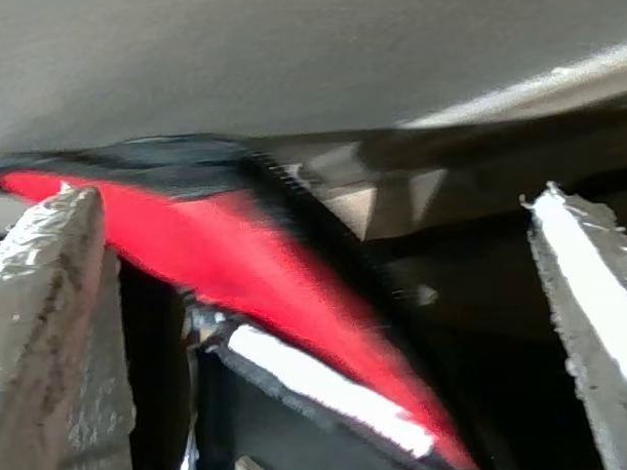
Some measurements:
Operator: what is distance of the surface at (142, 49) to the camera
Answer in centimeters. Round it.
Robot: Somewhere near 23cm.
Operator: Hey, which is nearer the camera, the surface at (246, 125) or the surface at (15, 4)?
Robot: That's the surface at (15, 4).
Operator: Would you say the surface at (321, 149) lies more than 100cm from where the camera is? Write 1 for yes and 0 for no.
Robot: 0
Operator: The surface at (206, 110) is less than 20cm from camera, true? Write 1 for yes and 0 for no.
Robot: 0
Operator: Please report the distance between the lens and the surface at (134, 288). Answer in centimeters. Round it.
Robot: It's roughly 82cm from the lens.
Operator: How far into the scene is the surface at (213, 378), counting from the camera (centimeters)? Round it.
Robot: It's roughly 43cm from the lens.
